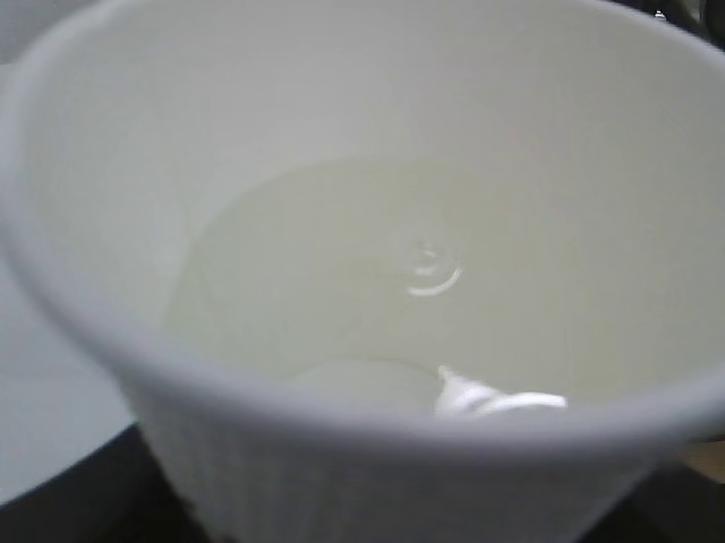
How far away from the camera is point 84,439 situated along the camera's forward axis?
25.1cm

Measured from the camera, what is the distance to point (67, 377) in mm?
273

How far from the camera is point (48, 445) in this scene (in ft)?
0.81

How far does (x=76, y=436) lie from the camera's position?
25.2cm

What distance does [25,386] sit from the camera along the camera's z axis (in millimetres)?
269

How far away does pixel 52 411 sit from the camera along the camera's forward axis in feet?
0.85

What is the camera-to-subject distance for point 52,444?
24.8cm

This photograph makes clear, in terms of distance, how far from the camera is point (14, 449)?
245 mm

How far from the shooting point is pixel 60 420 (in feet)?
0.84
